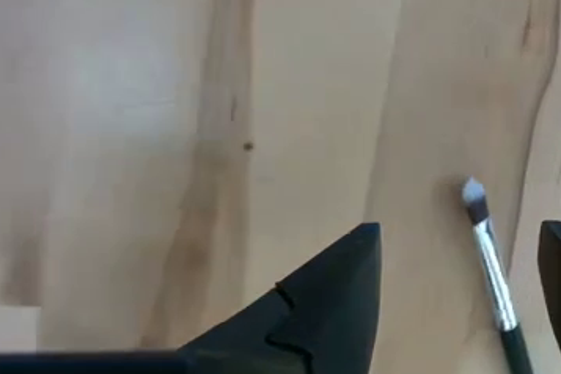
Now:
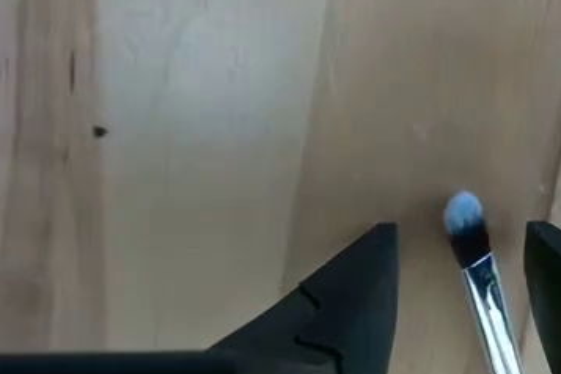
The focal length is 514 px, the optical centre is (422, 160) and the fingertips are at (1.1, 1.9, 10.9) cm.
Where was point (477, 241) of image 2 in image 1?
[481, 207]
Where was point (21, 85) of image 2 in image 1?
[202, 119]
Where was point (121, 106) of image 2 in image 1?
[263, 130]
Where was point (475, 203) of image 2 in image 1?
[480, 186]
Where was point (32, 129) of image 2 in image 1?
[206, 146]
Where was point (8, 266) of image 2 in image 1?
[186, 237]
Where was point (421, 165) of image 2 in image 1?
[445, 158]
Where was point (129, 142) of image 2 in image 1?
[267, 153]
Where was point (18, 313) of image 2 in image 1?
[186, 271]
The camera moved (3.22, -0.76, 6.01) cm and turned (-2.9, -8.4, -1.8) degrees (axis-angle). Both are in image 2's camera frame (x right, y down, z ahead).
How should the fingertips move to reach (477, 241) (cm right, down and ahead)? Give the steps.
Match in image 1: (481, 207)
Lens distortion: small
With the camera's turn undone = (481, 207) rotated by (2.9, 8.4, 1.8) degrees = (558, 185)
Shift in x = 558 − 477 = 81 px
Pixels from centre = 558 − 422 = 136 px
Depth = (focal length × move right − pixels from centre × move ahead) / shift = (514 × 3.22 − 136 × 6.01) / 81 = (1655.08 − 817.36) / 81 = 837.72 / 81 = 10.3 cm
Right of the camera = (x − centre x) × depth / focal length = (477 − 422) × 10.3 / 514 = 1.1 cm
Down from the camera = (y − centre y) × depth / focal length = (241 − 160) × 10.3 / 514 = 1.6 cm
Offset = (right, down, depth) − fingertips = (1.1, 1.6, 10.3) − (1.1, 1.9, 10.9) = (0.0, -0.3, -0.6) cm
Would closing now pinch that exact spot? yes
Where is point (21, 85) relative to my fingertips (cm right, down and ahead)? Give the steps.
Match in image 1: (202, 119)
Lens distortion: small
With the camera's turn undone = (202, 119) rotated by (2.9, 8.4, 1.8) degrees = (287, 90)
Shift in x = 287 − 21 = 266 px
Pixels from centre = 287 − 422 = -135 px
Depth = (focal length × move right − pixels from centre × move ahead) / shift = (514 × 3.22 − (-135) × 6.01) / 266 = (1655.08 − (-811.35)) / 266 = 2466.43 / 266 = 9.3 cm
Right of the camera ≈ -7.4 cm
Down from the camera ≈ -1.4 cm
Offset = (right, down, depth) − fingertips = (-7.4, -1.4, 9.3) − (1.1, 1.9, 10.9) = (-8.5, -3.3, -1.6) cm
Would closing now pinch that exact spot? no
